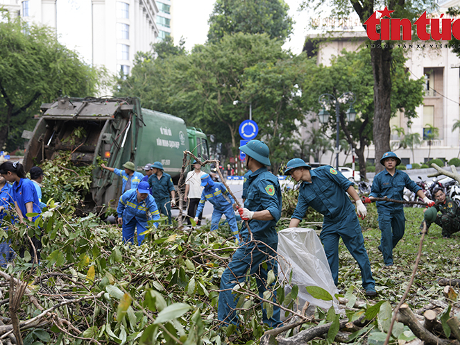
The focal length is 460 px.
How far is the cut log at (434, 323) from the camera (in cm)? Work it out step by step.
Endpoints: (432, 309), (432, 332)
Physical span: about 12.1 cm
Apparent span = 332 - 309 = 23 px
Depth = focal length * physical span / apparent span = 460 * 12.1 / 23 = 242.0 cm
